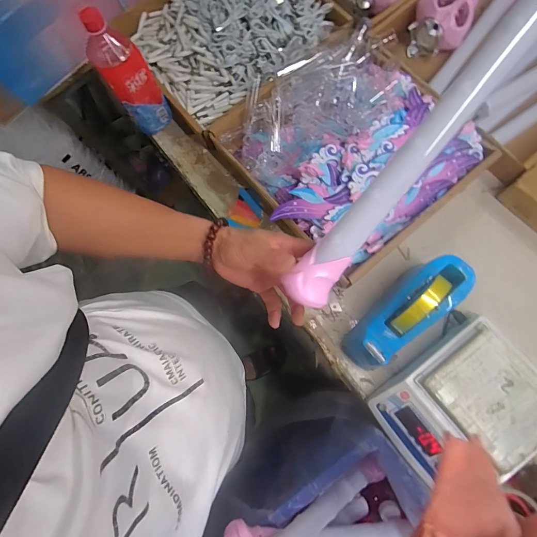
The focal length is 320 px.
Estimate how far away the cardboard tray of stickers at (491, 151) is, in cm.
57.7
